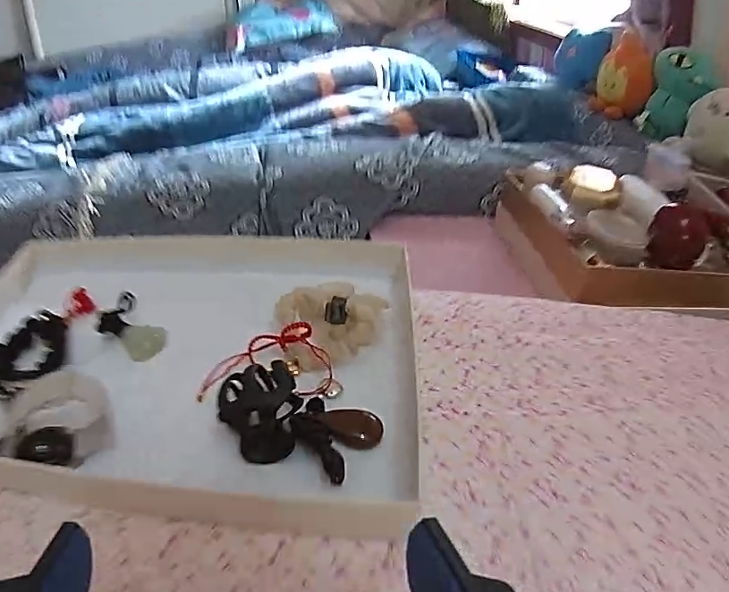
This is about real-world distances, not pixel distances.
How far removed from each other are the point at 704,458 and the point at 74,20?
8.932 ft

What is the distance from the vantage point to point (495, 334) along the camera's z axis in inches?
15.77

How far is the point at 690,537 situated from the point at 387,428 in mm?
203

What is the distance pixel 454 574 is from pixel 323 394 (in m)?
0.251

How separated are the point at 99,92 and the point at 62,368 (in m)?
1.293

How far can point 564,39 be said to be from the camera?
4.304 ft

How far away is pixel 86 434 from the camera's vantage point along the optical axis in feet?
0.935

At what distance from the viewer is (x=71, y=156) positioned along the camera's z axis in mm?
1194

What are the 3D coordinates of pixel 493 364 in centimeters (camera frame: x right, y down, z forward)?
(9.0, 4.5, 37.6)

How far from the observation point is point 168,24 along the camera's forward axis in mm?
2201

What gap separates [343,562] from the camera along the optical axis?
24.9cm

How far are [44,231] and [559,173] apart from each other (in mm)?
677

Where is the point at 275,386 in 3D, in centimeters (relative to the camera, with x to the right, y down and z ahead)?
(-4.9, 5.0, 30.1)

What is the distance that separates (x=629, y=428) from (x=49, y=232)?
0.708 m

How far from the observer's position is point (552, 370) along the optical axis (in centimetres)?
37.4

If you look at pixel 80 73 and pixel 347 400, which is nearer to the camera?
pixel 347 400

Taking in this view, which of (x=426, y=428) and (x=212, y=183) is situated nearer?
(x=426, y=428)

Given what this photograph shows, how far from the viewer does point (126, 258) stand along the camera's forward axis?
435 mm

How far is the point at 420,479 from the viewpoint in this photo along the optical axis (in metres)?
0.253

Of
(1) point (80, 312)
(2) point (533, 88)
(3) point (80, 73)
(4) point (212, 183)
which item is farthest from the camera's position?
(3) point (80, 73)

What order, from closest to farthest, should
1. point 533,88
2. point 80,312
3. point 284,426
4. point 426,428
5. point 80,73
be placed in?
point 284,426
point 426,428
point 80,312
point 533,88
point 80,73

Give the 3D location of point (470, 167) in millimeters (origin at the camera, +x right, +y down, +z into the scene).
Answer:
(150, -177, 739)

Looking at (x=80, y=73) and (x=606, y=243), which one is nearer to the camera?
(x=606, y=243)
